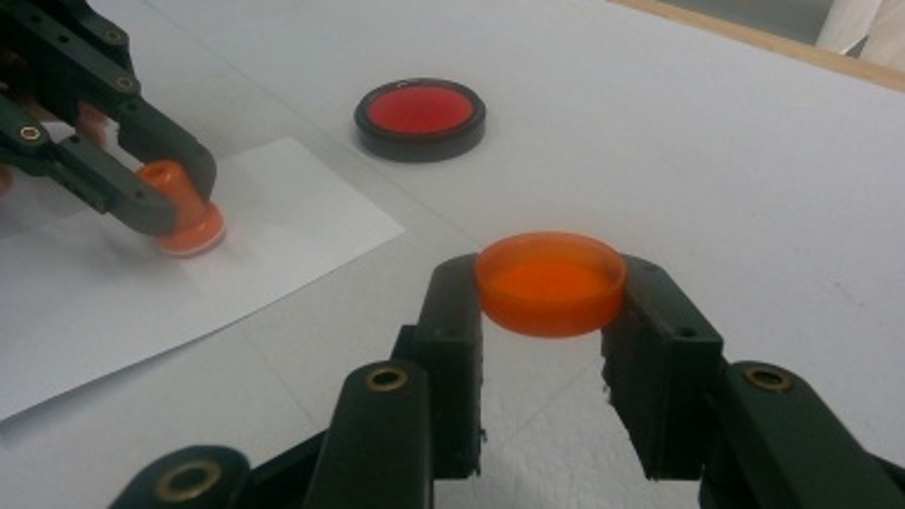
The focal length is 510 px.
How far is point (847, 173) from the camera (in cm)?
25.7
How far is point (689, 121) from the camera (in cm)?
29.3
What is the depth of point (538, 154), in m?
0.264
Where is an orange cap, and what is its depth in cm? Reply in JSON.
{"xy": [199, 232], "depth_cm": 20.1}
